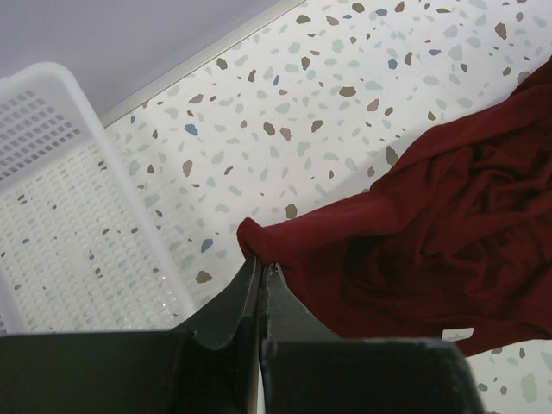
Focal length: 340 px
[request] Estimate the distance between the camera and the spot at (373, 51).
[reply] 445 millimetres
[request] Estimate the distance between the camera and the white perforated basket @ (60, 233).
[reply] 420 millimetres
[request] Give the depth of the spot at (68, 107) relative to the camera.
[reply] 391 millimetres
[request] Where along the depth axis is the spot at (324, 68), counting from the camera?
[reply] 445 millimetres
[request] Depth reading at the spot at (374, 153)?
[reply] 414 millimetres
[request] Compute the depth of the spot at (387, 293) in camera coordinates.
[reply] 359 millimetres
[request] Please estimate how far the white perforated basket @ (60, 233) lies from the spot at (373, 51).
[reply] 468 millimetres
